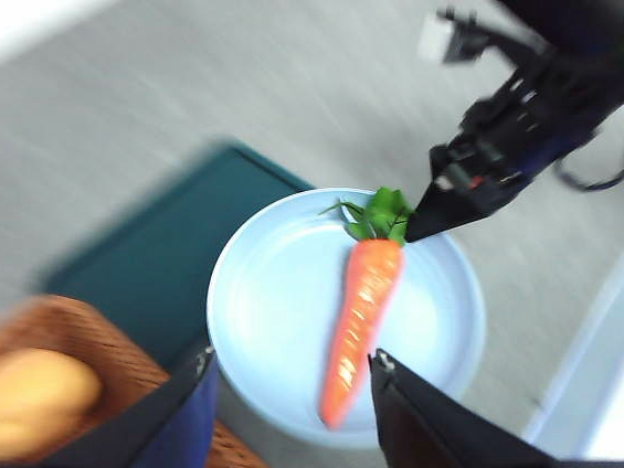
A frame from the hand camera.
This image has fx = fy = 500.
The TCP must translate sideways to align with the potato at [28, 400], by 0.181 m to the left.
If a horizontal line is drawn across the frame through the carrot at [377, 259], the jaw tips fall below it.
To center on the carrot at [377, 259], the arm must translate right.
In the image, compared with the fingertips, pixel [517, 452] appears lower.
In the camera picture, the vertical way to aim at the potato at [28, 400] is down.
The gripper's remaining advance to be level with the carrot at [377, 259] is 0.235 m.
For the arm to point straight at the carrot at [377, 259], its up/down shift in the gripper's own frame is 0.054 m down.
